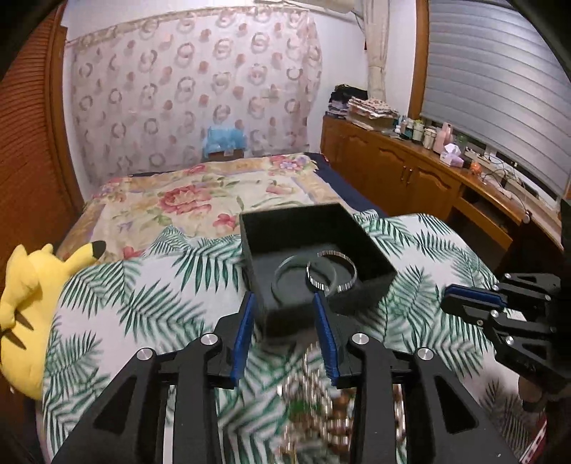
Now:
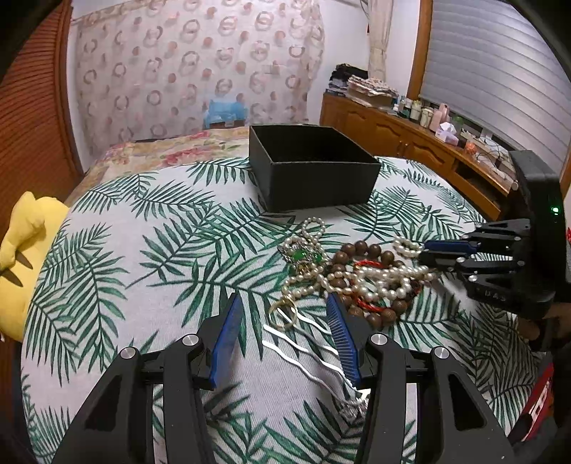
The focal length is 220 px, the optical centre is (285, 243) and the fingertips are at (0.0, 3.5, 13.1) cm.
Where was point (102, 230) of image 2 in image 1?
[94, 342]
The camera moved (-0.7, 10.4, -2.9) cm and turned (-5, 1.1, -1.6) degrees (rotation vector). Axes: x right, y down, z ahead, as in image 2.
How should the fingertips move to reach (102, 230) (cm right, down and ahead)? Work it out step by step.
Same point in image 1: (94, 342)
Lens distortion: too large to triangulate
Estimated depth ≈ 18.5 cm
Right of the camera ≈ -20.8 cm
Down from the camera ≈ -1.5 cm
Offset = (right, down, depth) − fingertips = (-20.8, -1.5, 18.5) − (0.0, 3.5, 13.1) = (-20.8, -5.0, 5.4) cm
Would closing now pinch that exact spot? no
